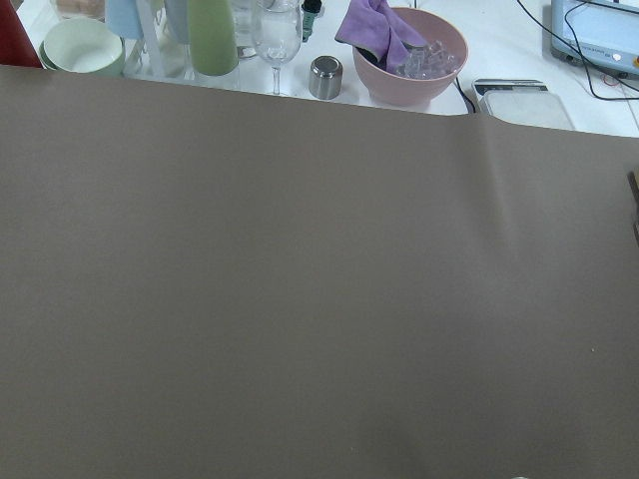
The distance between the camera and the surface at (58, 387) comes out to 438 mm.
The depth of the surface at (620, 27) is 975 mm.
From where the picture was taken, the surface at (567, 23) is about 964 mm away.
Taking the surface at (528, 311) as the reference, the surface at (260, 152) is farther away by 89 mm.
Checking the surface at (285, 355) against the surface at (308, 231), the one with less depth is the surface at (285, 355).
